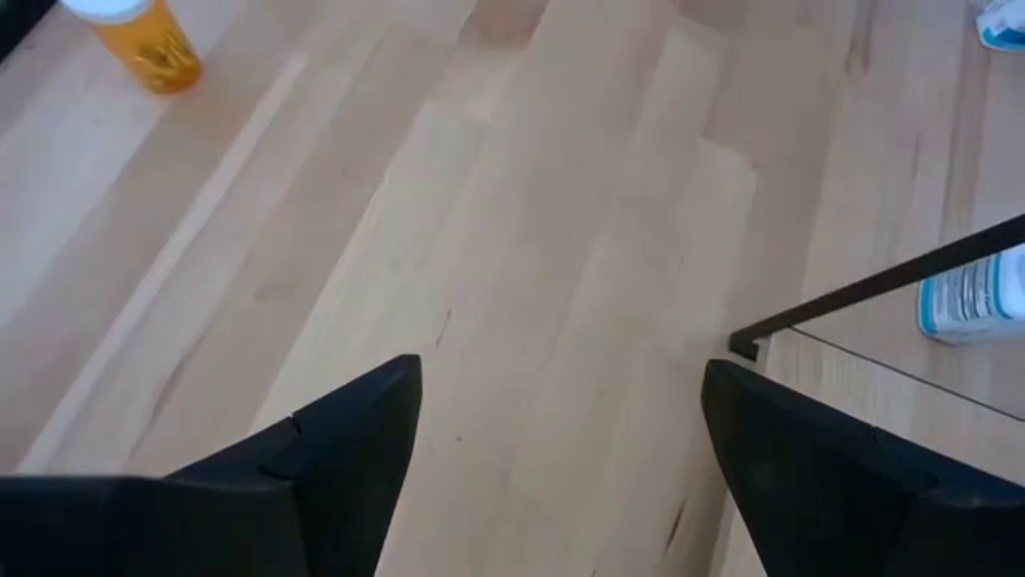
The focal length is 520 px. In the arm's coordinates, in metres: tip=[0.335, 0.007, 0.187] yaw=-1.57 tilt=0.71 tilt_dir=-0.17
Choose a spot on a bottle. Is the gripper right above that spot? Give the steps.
Bottle: at (136, 26)
Spot straight below the gripper: (485, 445)
Error right in the image ≈ -0.200 m
Error up in the image ≈ 0.212 m
Image right, in the arm's axes = (cos(yaw), sin(yaw)) = (cos(-1.57), sin(-1.57)) = (0.001, -1.000)
Image up, in the arm's axes = (-sin(yaw), cos(yaw)) = (1.000, 0.001)
Move = error right · image right + error up · image up = -0.200 · (0.001, -1.000) + 0.212 · (1.000, 0.001) = (0.212, 0.200) m
New position = tip + move = (0.335, 0.007) + (0.212, 0.200) = (0.547, 0.207) m
Length of the move = √(0.212² + 0.200²) = 0.291 m
Lined up (within 0.02 m)? 0.291 ≥ 0.02, so no
